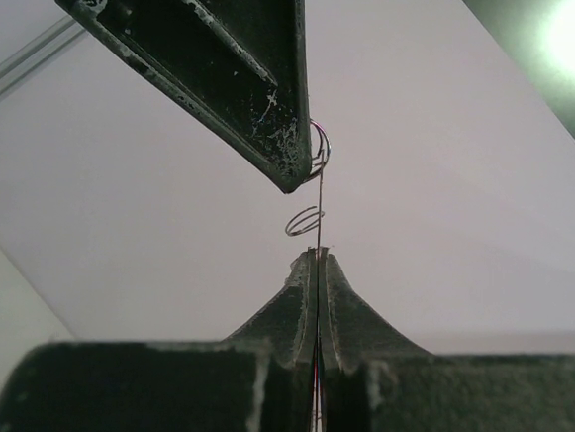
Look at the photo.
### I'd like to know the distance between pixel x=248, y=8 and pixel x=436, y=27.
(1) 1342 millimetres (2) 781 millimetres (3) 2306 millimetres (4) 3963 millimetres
2

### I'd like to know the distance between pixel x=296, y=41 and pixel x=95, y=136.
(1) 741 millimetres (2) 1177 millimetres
1

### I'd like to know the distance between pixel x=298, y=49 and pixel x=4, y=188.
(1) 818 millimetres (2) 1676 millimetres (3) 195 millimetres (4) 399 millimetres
1

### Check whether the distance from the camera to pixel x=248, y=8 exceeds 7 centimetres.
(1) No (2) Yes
2

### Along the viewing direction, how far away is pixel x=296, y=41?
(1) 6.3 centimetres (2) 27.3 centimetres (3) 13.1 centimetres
3

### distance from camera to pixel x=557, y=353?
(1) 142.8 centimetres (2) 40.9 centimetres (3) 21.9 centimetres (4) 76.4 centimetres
4

